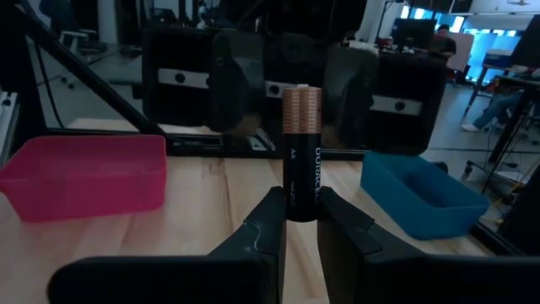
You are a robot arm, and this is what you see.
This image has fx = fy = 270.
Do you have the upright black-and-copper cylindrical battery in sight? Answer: yep
